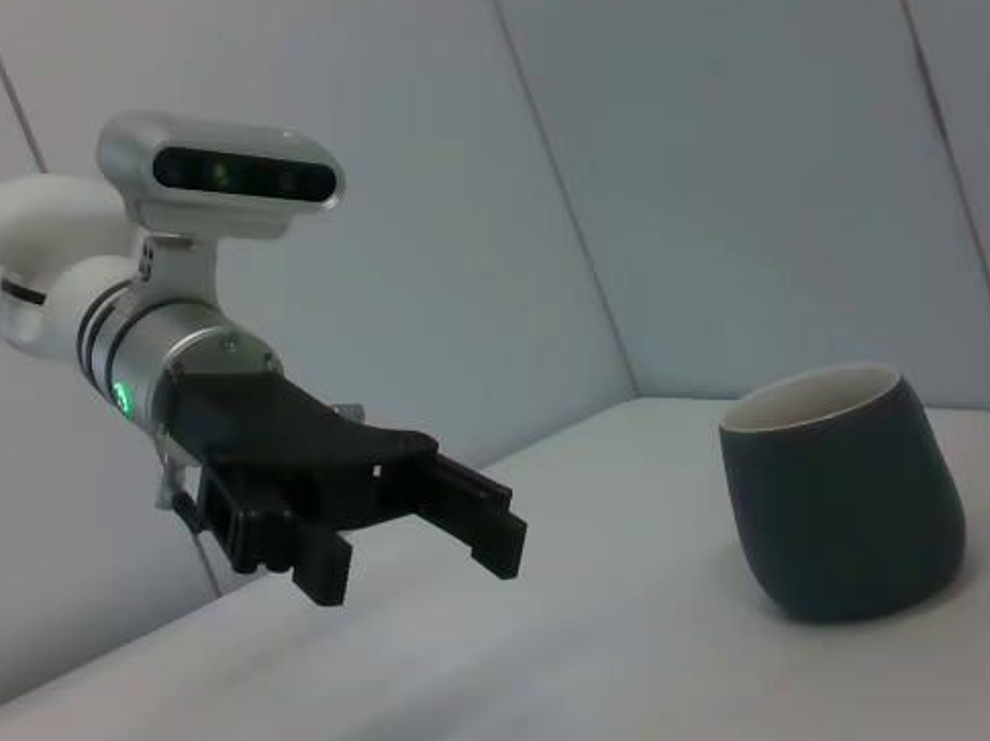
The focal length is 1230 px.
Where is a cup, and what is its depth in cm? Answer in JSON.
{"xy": [852, 523], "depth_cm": 50.2}
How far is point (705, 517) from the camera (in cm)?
69.7
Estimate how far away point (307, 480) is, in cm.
43.8
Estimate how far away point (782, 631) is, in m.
0.529
